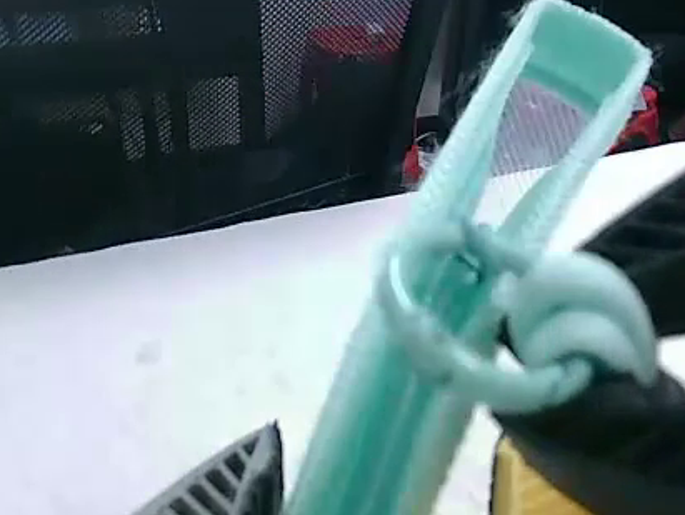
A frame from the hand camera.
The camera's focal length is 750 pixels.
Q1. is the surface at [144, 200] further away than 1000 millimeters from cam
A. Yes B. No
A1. B

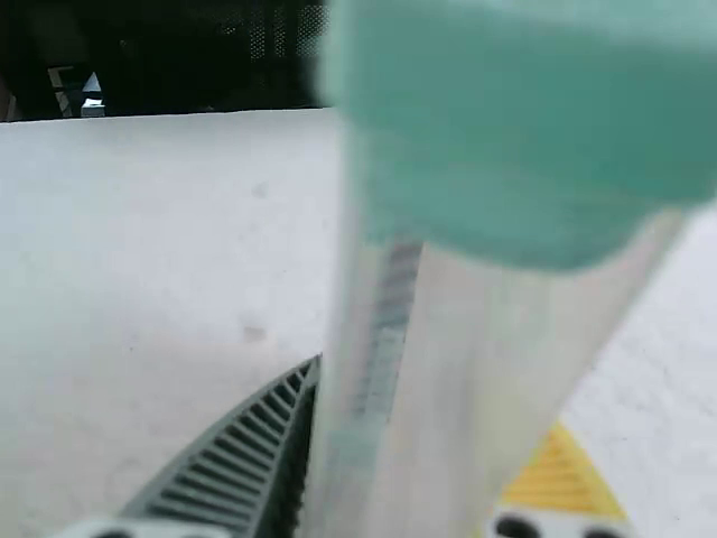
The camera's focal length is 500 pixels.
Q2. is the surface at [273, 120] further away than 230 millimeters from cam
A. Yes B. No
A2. A

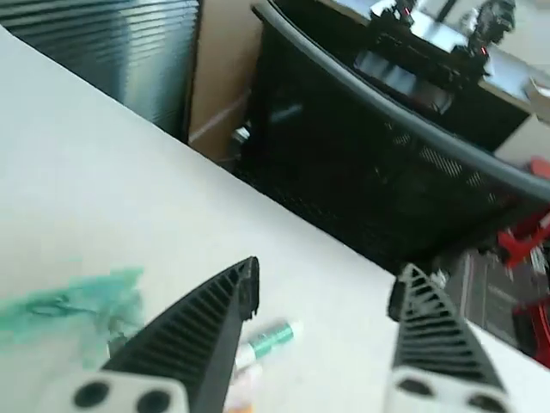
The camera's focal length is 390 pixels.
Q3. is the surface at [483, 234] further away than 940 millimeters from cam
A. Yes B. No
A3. B

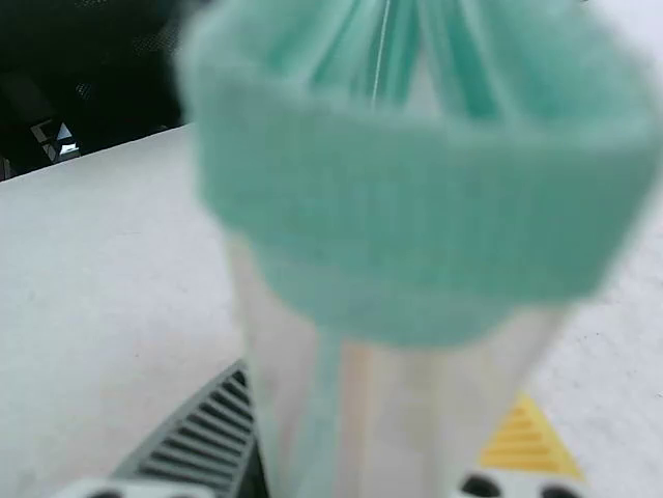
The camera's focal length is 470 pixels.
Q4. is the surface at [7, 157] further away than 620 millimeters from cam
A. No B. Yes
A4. B

